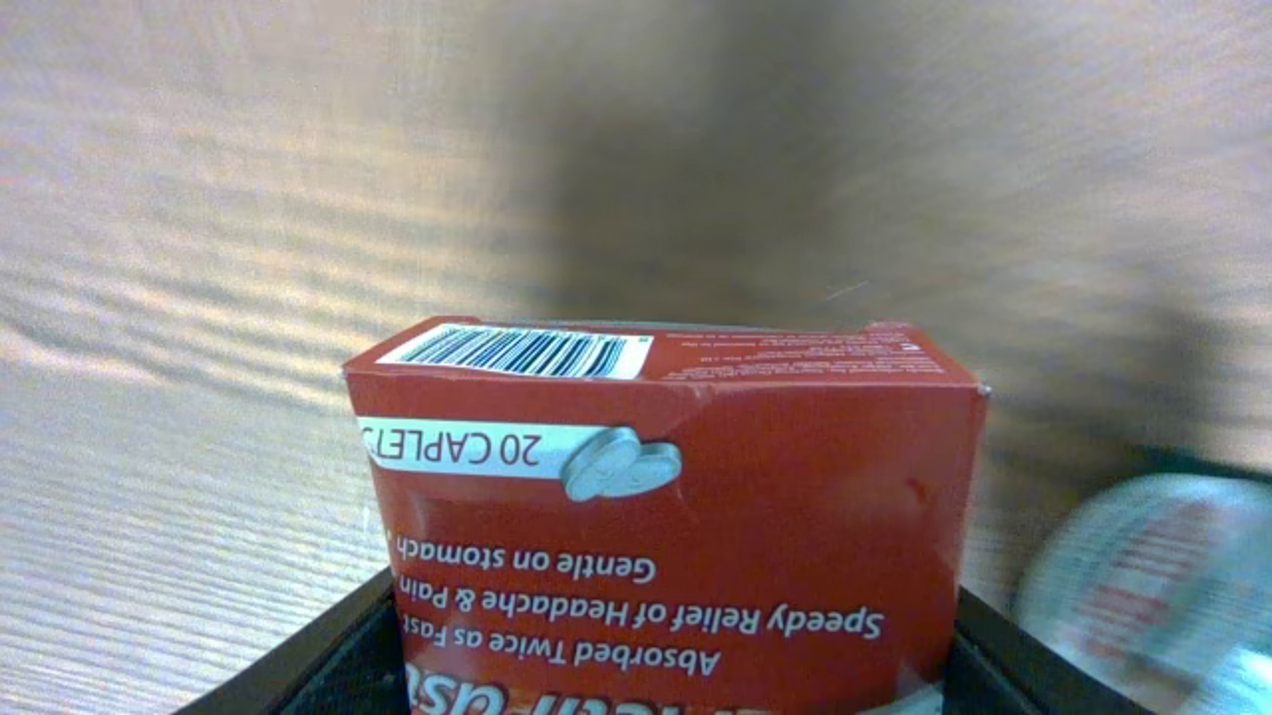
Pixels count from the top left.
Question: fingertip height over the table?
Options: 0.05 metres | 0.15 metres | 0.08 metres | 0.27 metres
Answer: 0.08 metres

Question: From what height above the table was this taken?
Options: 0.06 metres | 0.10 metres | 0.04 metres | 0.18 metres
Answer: 0.18 metres

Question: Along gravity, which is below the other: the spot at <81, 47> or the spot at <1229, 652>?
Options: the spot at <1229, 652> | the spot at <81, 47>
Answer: the spot at <81, 47>

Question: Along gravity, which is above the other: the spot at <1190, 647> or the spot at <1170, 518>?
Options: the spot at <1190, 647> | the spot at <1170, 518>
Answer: the spot at <1190, 647>

